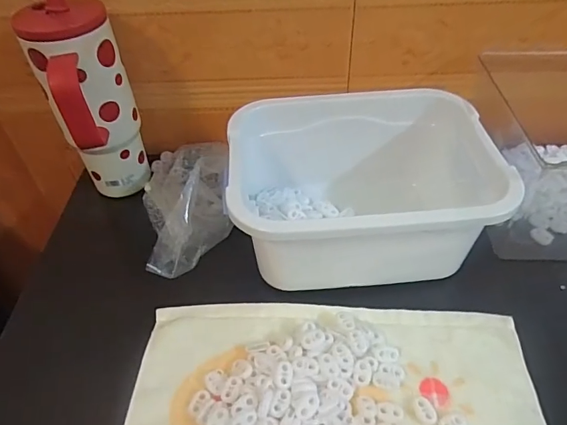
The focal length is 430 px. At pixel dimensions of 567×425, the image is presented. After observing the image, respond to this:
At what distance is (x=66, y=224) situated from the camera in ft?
1.614

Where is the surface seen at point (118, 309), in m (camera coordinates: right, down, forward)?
(-0.196, 0.115, 0.506)

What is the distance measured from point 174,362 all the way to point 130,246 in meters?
0.207

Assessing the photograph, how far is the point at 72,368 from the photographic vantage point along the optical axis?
0.434 m

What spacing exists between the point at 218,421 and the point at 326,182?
30.3 centimetres

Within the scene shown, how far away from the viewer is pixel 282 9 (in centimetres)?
47.1

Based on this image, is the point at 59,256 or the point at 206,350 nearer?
the point at 206,350

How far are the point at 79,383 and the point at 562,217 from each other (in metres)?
0.554

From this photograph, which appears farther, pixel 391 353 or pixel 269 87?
pixel 269 87

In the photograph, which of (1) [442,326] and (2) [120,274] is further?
(2) [120,274]

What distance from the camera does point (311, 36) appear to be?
1.611 feet

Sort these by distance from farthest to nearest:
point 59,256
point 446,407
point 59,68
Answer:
point 59,256 → point 59,68 → point 446,407

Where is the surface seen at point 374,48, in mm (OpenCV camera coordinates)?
(106, -192, 500)

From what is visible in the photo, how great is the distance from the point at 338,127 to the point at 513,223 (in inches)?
8.70

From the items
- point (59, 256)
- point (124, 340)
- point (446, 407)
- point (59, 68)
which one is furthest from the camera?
point (124, 340)

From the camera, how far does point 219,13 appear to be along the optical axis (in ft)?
1.548

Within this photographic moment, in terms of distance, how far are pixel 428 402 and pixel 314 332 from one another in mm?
107

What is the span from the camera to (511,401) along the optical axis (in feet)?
1.156

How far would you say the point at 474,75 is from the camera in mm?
521

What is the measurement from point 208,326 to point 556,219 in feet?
1.312

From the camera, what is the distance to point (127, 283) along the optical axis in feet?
1.726

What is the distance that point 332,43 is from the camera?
0.494 meters

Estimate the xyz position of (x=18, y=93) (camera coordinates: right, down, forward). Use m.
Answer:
(-0.350, -0.158, 0.565)
